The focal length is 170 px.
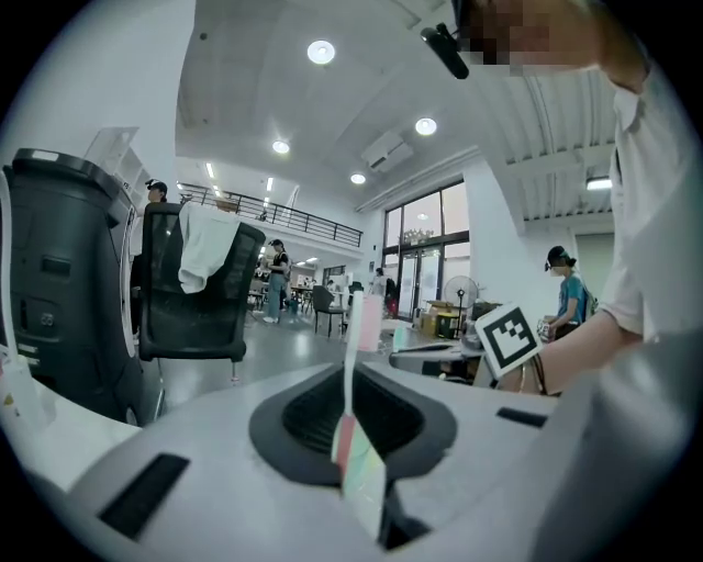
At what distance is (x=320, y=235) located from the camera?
225.84 inches

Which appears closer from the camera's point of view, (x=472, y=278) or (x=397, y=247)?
(x=472, y=278)

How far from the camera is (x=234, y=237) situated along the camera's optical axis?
0.541 m

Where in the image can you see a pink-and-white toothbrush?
(352, 363)

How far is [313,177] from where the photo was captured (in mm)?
5357

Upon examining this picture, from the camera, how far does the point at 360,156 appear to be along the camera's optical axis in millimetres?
4493

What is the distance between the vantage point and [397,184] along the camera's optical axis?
4.767 metres

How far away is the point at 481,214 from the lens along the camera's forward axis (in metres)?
3.116

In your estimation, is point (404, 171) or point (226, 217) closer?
point (226, 217)

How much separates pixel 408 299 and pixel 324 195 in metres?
4.894

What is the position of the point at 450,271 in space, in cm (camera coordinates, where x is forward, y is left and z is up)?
(401.5, -269.6, 23.2)

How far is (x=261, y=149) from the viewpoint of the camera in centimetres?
397.6

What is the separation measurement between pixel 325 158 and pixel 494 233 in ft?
17.184

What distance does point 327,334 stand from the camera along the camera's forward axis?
264.2 centimetres

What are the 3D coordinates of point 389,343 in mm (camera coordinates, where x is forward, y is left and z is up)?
(2557, -644, -1022)

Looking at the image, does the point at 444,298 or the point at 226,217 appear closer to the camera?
the point at 226,217

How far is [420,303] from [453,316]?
1.554 meters

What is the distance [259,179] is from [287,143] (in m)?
1.674
